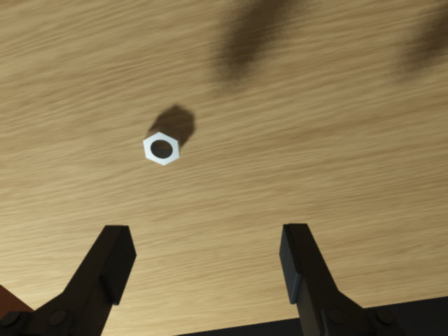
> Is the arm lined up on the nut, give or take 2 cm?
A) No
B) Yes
A) No
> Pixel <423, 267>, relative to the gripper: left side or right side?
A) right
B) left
A) right
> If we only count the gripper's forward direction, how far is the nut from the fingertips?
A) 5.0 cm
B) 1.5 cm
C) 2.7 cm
A) 5.0 cm
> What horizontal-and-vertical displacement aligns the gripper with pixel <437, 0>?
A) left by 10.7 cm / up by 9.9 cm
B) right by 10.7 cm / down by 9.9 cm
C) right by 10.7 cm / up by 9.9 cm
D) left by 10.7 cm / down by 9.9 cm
C) right by 10.7 cm / up by 9.9 cm
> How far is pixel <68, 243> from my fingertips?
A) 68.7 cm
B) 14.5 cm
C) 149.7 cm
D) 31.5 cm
B) 14.5 cm
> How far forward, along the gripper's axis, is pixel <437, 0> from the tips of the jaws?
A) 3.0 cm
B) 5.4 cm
B) 5.4 cm
